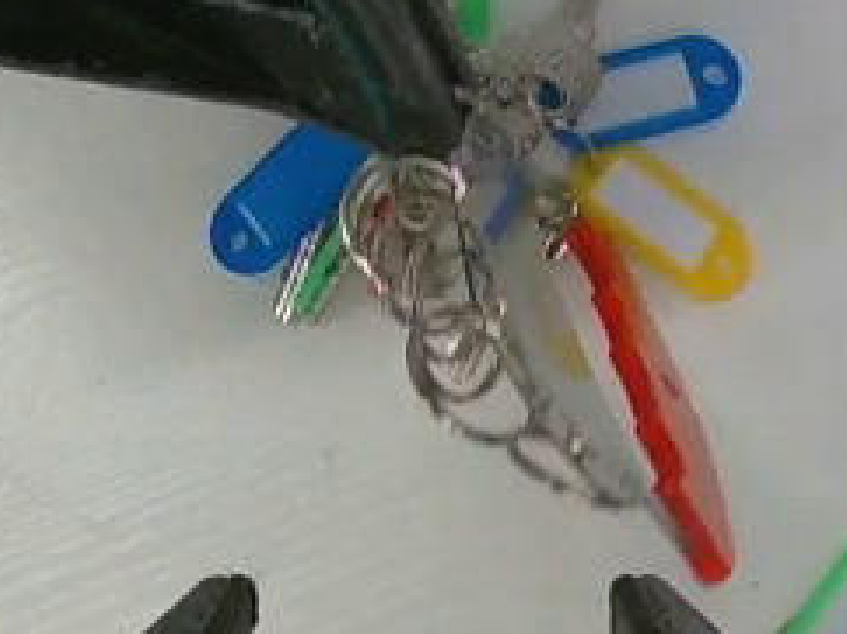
Q: Is the blue tag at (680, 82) wider than what fits between fingers that open to 1 centimetre?
A. Yes
B. No
A: A
Q: Which direction must the blue tag be moved, horizontally, to be centred in the photograph?
A. left
B. right
A: A
